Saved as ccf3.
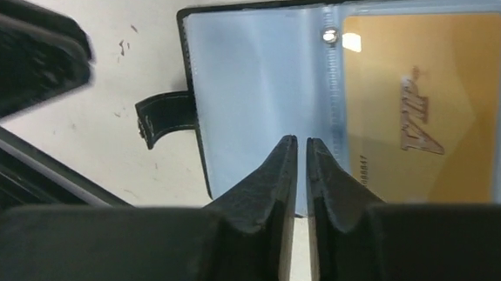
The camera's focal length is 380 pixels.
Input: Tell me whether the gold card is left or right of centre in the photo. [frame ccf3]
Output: right
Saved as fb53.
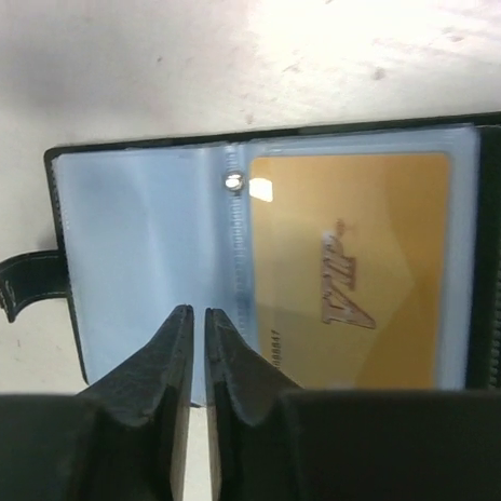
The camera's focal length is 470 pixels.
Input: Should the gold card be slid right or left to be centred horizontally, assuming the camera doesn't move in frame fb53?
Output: left
